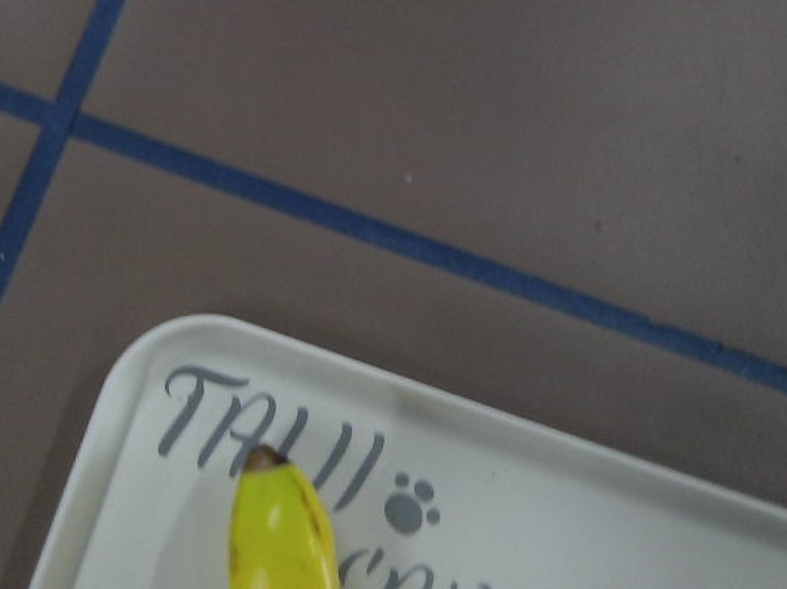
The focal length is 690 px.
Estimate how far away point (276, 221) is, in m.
0.252
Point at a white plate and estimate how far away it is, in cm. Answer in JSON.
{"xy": [453, 493], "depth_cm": 23.9}
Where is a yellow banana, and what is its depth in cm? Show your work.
Location: (281, 530)
Endpoints: (232, 517), (327, 517)
Size in pixels = 327 − 232 = 95 px
Real size ≈ 2.9 cm
Distance = focal length × real size ÷ size in pixels = 690 × 2.9 ÷ 95 = 21.1 cm
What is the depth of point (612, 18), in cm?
29.0
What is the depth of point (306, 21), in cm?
27.0
